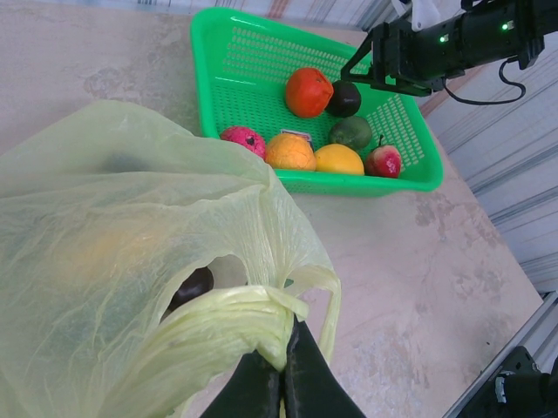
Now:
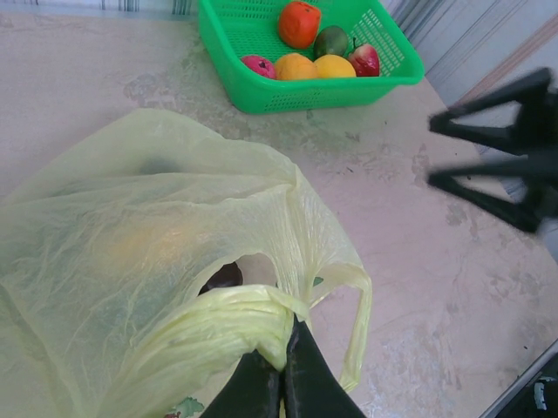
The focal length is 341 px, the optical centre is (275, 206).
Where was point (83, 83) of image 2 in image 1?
[37, 75]
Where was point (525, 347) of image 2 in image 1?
[487, 343]
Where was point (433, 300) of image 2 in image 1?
[403, 300]
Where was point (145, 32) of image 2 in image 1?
[107, 22]
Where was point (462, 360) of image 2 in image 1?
[430, 359]
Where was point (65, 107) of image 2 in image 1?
[17, 102]
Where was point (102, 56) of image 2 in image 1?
[59, 46]
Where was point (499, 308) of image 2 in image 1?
[464, 306]
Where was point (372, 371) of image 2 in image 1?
[344, 374]
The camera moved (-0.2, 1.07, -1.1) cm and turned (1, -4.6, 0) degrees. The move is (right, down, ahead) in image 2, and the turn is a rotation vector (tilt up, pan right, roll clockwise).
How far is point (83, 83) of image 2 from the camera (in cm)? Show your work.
Match in image 1: (37, 75)
Lens distortion: small
Without the rotation = (37, 75) rotated by (-1, 4.6, 0) degrees = (77, 88)
Shift in x = 77 - 83 = -6 px, too small to triangulate
Estimated depth ~ 43.2 cm
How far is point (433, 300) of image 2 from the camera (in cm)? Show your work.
Match in image 1: (403, 300)
Lens distortion: small
Without the rotation = (403, 300) rotated by (-1, 4.6, 0) degrees = (436, 310)
Shift in y = 310 - 300 = 10 px
Pixels from centre = 310 - 206 = 104 px
Depth = (focal length * move down - pixels from centre * move ahead) / shift = (341 * 1.07 - 104 * (-1.1)) / 10 = (364.87 - (-114.4)) / 10 = 479.27 / 10 = 47.9 cm
